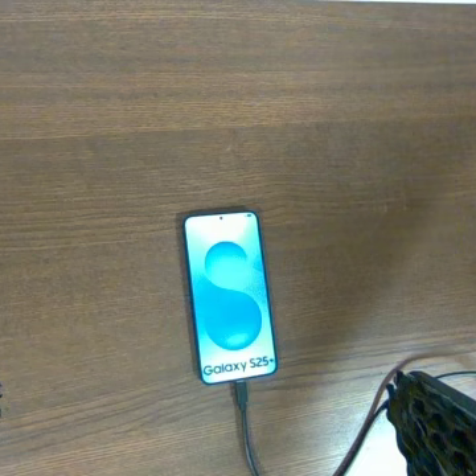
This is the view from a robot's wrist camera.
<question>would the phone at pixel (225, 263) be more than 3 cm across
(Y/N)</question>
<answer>Y</answer>
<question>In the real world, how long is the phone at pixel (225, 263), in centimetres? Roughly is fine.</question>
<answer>16</answer>
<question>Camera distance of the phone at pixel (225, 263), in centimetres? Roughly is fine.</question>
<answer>41</answer>
